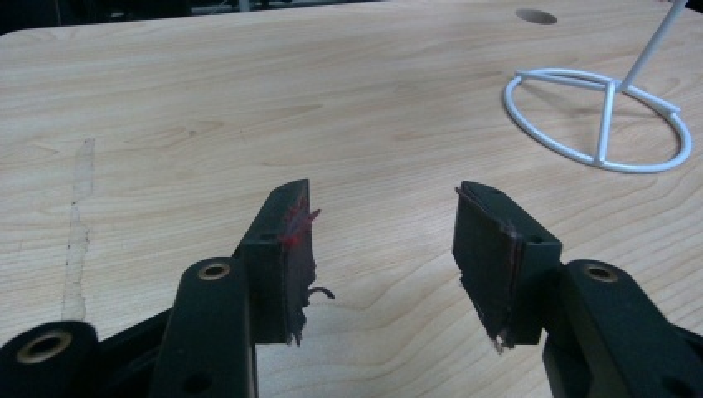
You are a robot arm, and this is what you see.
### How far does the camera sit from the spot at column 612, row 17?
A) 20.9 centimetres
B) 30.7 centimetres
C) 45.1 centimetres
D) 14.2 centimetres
C) 45.1 centimetres

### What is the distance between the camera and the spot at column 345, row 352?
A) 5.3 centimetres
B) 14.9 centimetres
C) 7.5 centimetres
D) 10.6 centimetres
B) 14.9 centimetres

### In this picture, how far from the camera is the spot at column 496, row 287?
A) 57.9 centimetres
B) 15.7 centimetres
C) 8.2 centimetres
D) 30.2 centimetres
C) 8.2 centimetres

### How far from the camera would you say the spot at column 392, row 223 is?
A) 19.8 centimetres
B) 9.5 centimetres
A) 19.8 centimetres

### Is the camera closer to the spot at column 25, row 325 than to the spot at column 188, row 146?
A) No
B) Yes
B) Yes

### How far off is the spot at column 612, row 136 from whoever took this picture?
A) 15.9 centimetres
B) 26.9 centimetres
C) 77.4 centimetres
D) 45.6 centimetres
B) 26.9 centimetres

